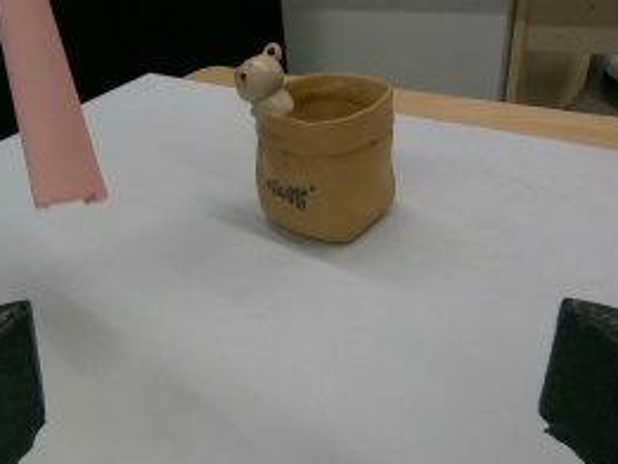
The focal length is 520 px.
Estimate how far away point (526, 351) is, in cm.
22.1
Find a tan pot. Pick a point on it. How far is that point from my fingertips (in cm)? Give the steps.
Where the fingertips would meet: at (283, 313), depth ≈ 11.2 cm
Tan pot: at (323, 157), depth ≈ 27.0 cm
Ahead = object depth − fingertip depth = 27.0 − 11.2 = 15.8 cm
Right of the fingertips ≈ 3.3 cm
Down from the fingertips ≈ -7.3 cm
Distance = √(ahead² + right² + down²) = √(15.8² + 3.3² + (-7.3)²) = 17.7 cm
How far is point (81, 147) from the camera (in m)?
0.218
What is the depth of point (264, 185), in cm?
31.4
